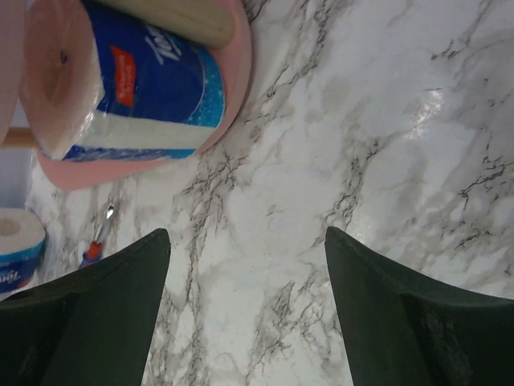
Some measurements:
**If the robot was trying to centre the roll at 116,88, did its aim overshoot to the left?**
no

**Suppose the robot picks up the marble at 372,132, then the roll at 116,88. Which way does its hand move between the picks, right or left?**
left

